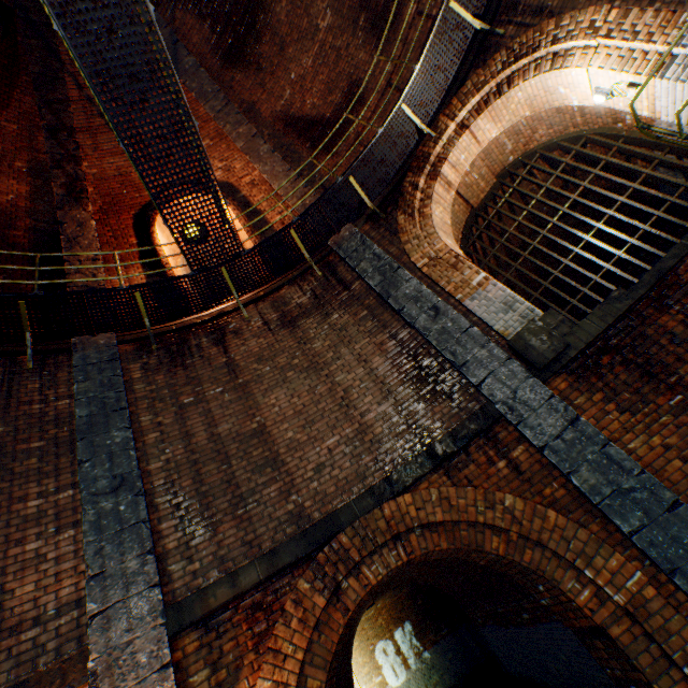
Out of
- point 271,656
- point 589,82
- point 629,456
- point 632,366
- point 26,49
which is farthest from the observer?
point 26,49

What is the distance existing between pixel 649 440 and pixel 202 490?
580 cm

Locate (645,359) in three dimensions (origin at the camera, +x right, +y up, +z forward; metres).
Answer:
(3.83, -0.20, 4.37)

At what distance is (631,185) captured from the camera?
22.9ft

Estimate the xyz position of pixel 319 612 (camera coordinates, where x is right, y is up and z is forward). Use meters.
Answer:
(-0.28, -3.05, 3.92)

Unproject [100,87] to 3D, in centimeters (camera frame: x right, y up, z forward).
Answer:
(-315, 331, 445)

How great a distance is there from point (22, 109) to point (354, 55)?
314 inches

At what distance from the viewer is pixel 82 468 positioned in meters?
4.64

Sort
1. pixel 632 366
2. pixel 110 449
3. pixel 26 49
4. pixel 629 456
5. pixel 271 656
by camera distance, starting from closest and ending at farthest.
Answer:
pixel 271 656 < pixel 629 456 < pixel 632 366 < pixel 110 449 < pixel 26 49

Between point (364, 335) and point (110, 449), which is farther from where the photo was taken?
point (364, 335)

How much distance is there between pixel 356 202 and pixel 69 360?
250 inches

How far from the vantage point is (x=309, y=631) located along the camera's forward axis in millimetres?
3797

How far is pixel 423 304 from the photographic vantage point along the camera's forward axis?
604 centimetres

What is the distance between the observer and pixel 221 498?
191 inches

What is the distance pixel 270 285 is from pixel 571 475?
637 cm

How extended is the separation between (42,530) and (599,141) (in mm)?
11844

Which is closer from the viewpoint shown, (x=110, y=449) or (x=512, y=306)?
(x=110, y=449)

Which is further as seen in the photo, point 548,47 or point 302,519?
point 548,47

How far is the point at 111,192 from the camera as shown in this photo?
871cm

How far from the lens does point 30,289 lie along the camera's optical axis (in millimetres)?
6906

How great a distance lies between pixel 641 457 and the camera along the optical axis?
4.08 meters

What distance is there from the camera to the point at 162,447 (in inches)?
209

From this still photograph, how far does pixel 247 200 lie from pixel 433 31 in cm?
547
